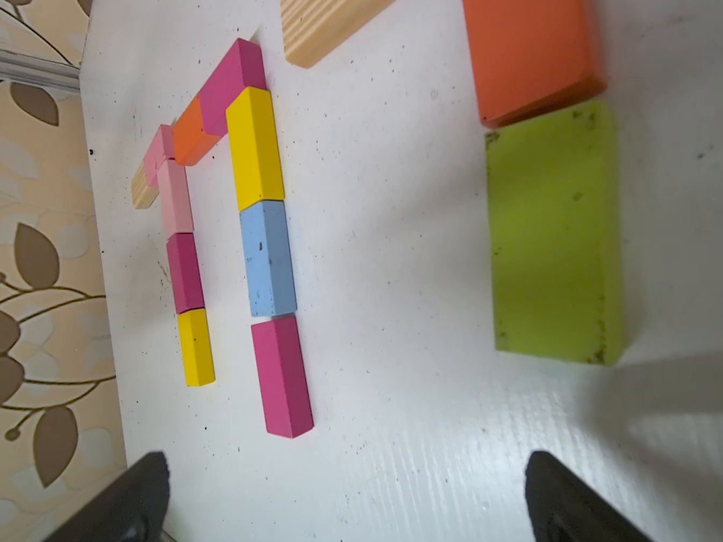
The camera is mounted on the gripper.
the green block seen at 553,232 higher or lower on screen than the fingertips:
Higher.
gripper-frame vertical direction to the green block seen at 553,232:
Up.
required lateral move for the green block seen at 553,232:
Right.
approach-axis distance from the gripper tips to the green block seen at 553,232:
2.9 cm.
